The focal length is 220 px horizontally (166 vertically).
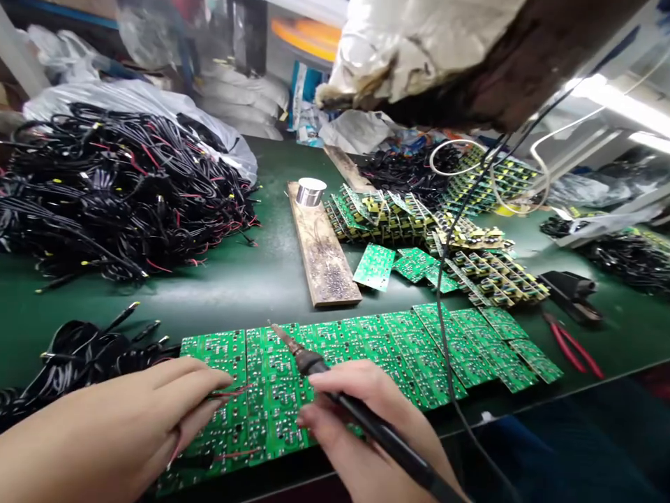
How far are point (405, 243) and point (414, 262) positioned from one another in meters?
0.113

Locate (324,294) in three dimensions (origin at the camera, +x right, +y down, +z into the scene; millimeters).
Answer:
(-17, 90, 345)

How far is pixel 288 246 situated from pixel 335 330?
0.233m

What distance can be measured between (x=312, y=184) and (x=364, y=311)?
38.6 centimetres

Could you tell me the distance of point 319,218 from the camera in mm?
513

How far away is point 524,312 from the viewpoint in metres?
0.463

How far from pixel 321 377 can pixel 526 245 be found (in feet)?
3.150

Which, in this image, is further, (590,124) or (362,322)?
(590,124)

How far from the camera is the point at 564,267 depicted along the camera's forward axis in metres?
0.723

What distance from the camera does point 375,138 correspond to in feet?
7.344

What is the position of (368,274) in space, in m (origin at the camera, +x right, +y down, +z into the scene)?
(0.062, 0.055, 0.405)

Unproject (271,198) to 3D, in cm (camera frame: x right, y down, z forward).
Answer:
(-16.6, -18.7, 58.1)

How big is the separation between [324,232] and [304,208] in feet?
0.363

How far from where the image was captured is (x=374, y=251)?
46.8cm

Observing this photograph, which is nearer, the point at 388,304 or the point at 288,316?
the point at 288,316

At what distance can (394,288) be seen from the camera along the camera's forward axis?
443mm

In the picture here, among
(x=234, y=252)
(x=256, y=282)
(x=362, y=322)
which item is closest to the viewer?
(x=362, y=322)

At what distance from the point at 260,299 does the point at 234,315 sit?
44mm

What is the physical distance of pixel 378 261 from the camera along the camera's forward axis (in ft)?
1.451

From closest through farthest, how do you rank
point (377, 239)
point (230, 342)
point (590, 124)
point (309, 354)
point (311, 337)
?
point (309, 354) → point (230, 342) → point (311, 337) → point (377, 239) → point (590, 124)

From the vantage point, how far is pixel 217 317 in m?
0.297

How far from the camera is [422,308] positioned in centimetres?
37.1

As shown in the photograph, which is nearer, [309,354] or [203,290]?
[309,354]
